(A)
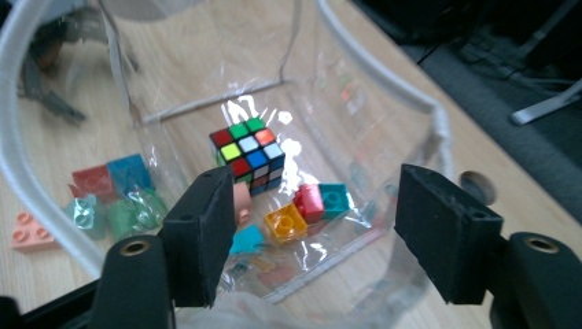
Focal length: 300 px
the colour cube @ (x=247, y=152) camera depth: 281mm.
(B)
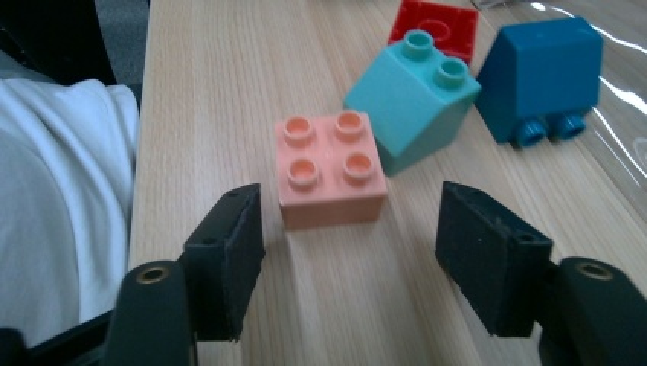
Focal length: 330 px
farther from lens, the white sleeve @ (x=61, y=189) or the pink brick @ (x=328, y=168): The white sleeve.
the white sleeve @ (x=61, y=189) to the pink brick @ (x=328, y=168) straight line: 136mm.
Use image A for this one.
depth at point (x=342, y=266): 297mm.
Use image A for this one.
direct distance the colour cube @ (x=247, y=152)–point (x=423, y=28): 1611mm.
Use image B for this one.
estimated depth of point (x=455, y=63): 103mm.
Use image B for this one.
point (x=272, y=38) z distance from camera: 162mm.
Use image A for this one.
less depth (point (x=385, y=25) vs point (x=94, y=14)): Point (x=94, y=14).
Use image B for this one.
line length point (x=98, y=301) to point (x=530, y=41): 192mm.
